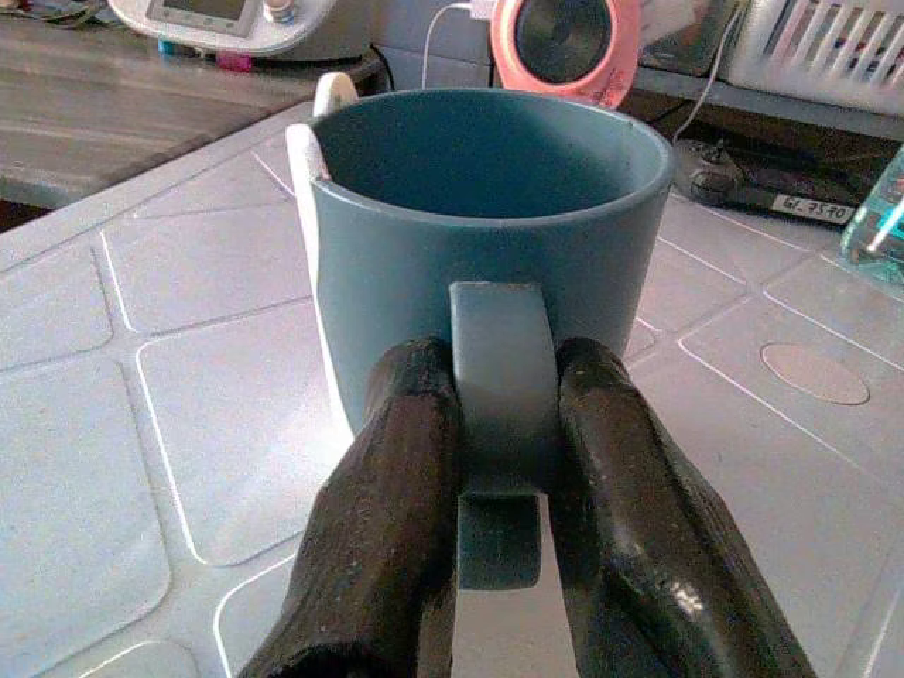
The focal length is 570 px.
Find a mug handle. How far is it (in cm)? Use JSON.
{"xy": [503, 349], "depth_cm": 8.3}
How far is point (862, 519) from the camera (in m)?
0.18
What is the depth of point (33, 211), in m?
0.30
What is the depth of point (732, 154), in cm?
45.8
